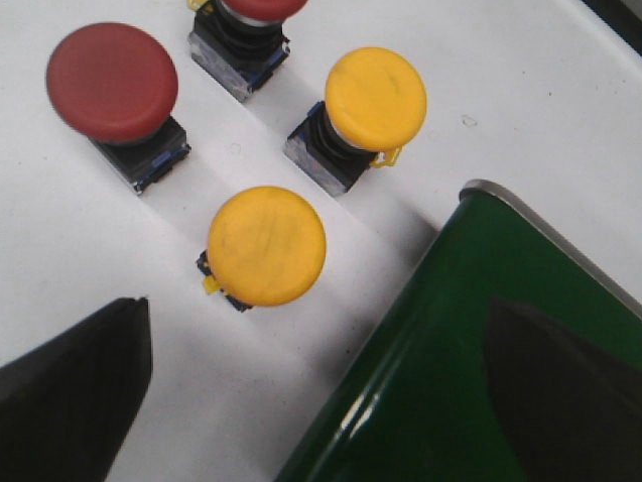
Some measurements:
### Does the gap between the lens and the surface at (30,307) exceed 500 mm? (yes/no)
no

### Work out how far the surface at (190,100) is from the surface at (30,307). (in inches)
about 4.4 in

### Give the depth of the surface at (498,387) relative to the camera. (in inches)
about 3.9 in

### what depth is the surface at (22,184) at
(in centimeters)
about 21.0 cm

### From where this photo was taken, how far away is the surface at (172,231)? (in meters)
about 0.222 m

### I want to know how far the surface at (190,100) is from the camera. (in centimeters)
about 23.3 cm

